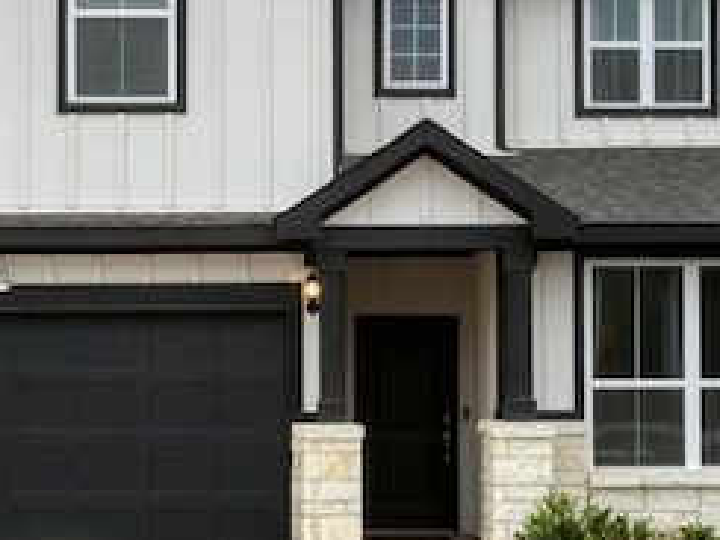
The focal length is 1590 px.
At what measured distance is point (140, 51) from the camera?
14.5 m

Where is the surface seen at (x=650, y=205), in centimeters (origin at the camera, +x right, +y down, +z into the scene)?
(268, -60, 1490)

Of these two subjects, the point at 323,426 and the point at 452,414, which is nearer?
the point at 323,426

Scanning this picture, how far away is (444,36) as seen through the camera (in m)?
15.9

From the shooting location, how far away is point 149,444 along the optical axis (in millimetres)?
14467

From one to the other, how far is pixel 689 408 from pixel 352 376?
3496mm

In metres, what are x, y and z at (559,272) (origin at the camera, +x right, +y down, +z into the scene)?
(1.86, 0.03, 15.08)

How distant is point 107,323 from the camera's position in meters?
14.5

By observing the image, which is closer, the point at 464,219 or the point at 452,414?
the point at 464,219

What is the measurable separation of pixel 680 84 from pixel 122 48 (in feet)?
18.9

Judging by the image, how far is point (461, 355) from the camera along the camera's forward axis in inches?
655

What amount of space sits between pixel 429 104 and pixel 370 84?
24.3 inches

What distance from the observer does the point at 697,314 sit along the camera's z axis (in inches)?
598

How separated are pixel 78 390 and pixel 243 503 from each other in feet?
6.01

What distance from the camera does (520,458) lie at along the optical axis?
560 inches

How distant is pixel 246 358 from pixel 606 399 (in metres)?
3.42

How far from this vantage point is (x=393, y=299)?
54.5 ft

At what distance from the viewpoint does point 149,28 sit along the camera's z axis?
14516mm

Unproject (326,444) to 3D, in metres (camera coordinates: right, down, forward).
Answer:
(-0.30, 1.53, 13.99)

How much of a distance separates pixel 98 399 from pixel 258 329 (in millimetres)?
1600
